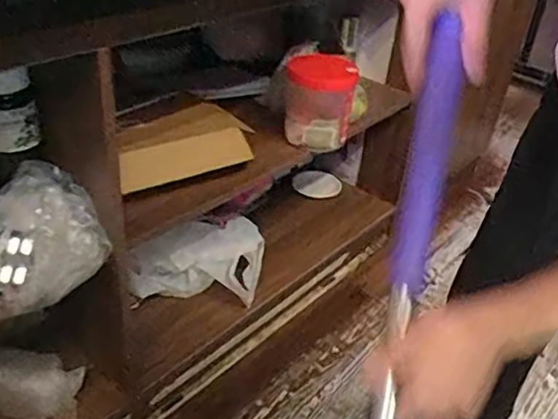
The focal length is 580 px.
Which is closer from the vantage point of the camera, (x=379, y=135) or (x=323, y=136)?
(x=323, y=136)

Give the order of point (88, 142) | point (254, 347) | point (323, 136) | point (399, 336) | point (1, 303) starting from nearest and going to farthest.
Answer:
point (399, 336) → point (1, 303) → point (88, 142) → point (323, 136) → point (254, 347)

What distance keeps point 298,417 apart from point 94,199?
635mm

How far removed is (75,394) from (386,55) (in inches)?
40.64

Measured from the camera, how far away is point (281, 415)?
1.17 meters

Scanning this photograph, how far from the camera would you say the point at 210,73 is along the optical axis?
125.7 cm

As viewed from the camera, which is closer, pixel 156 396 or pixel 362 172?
pixel 156 396

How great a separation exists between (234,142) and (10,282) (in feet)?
1.57

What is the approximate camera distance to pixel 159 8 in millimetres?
661

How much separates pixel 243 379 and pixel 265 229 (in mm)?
379

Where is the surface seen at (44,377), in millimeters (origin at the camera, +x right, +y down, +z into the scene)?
(-395, 284, 989)

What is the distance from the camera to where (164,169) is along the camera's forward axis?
976 millimetres

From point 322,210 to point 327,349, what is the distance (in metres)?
0.41

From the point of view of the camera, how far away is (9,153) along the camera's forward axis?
802 millimetres

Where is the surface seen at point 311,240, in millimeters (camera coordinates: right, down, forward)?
(82, 79, 1468)

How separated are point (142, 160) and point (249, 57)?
514 millimetres

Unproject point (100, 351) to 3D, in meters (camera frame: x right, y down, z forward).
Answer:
(-0.324, 0.257, 1.062)

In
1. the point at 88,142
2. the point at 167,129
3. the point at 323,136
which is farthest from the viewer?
the point at 323,136

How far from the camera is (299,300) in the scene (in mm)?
1402

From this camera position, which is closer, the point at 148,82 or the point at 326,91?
the point at 148,82

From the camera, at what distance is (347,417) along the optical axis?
116.3 cm

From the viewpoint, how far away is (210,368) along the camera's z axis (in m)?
1.22

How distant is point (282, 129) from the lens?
117.7 centimetres
